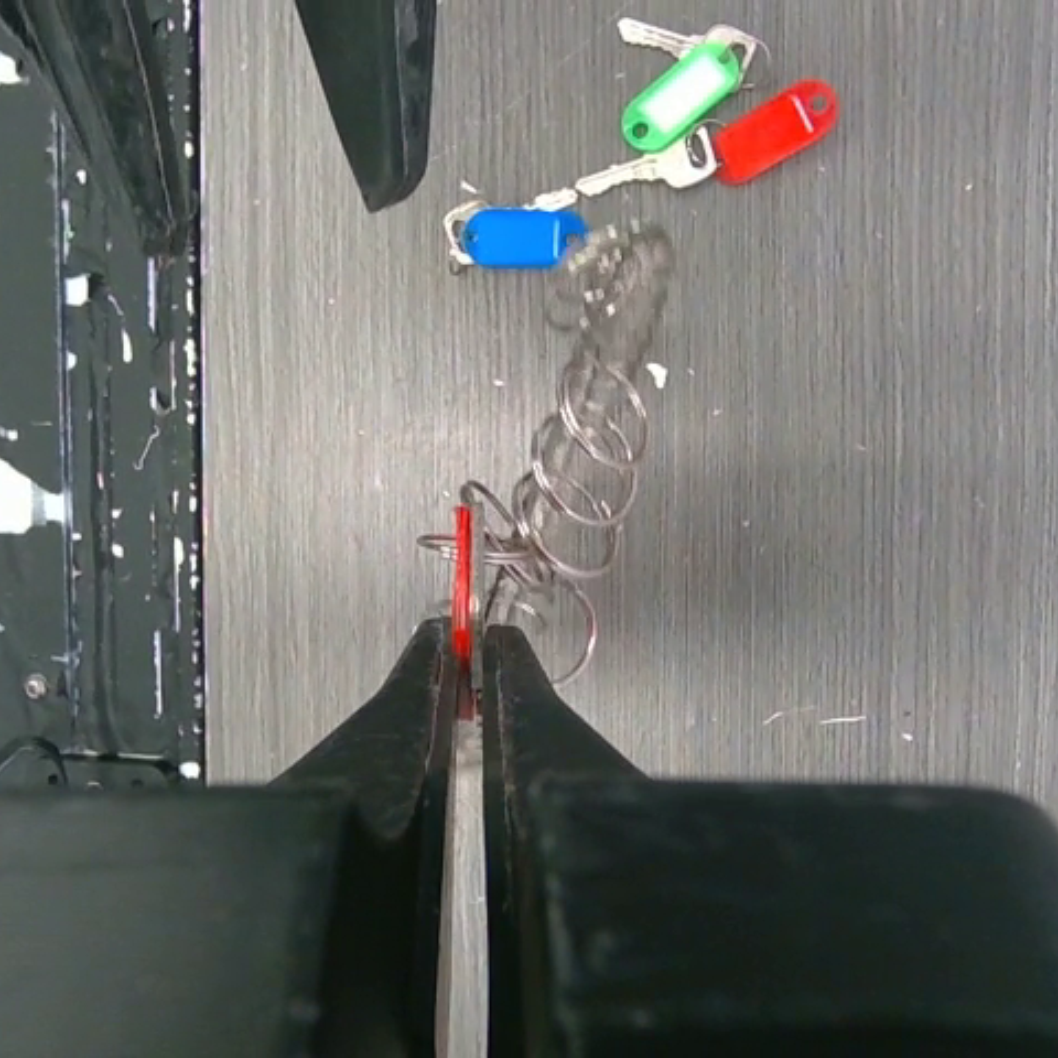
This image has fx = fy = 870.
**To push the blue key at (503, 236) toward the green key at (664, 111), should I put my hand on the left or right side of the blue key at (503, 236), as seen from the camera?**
left

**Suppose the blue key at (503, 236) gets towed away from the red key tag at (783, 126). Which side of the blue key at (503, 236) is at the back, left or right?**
right

